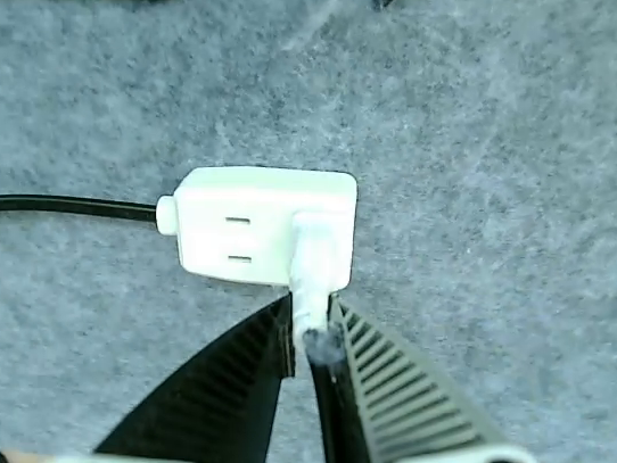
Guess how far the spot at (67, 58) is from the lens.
About 5.0 in
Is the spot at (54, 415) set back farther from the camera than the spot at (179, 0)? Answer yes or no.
Yes
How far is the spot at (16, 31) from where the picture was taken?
About 4.9 in
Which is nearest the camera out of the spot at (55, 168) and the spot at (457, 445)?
The spot at (457, 445)
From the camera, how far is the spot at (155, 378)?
About 7.5 in
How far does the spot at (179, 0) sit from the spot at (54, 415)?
About 7.3 in
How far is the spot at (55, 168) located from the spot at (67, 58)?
About 1.2 in
